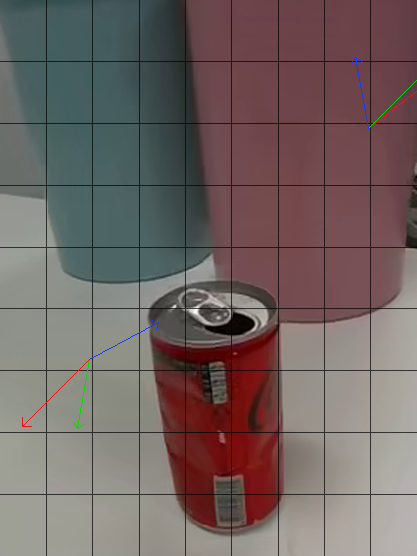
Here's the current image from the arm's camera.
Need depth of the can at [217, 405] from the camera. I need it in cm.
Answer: 22
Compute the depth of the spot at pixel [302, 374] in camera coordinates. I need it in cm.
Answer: 37
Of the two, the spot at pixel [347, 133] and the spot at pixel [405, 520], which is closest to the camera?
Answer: spot at pixel [405, 520]
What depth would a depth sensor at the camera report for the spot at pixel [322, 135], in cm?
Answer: 37
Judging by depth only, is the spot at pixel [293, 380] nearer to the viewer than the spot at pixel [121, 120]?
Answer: yes
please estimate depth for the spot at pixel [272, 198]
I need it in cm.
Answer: 39
